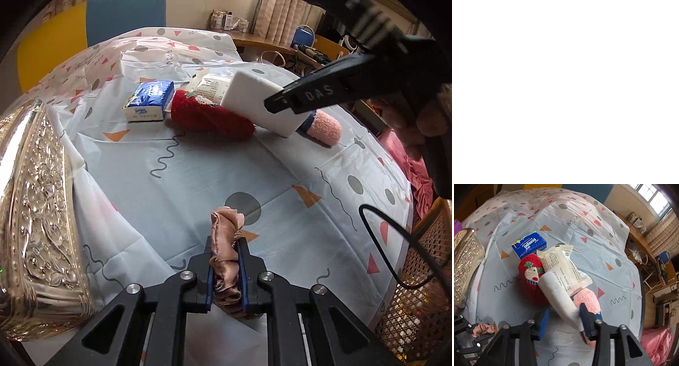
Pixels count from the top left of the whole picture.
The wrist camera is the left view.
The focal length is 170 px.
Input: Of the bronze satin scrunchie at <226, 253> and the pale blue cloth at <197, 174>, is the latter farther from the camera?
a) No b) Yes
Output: b
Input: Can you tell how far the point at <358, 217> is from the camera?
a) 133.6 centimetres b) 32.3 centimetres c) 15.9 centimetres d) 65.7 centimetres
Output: c
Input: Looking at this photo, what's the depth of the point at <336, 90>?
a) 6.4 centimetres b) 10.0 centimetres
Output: a
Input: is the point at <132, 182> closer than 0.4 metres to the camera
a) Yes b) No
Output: a
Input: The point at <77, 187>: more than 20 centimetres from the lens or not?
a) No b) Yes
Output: a
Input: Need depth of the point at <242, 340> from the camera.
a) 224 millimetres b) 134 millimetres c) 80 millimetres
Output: c
